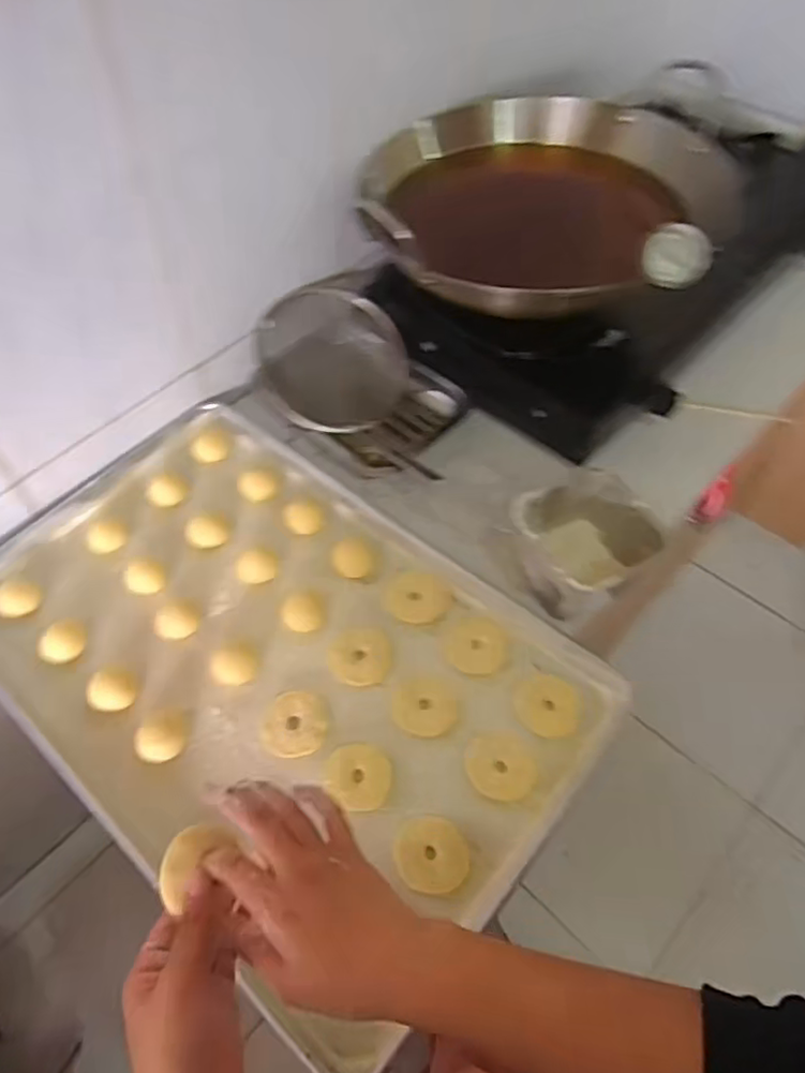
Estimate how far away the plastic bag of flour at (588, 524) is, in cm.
69.9
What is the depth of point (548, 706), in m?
0.63
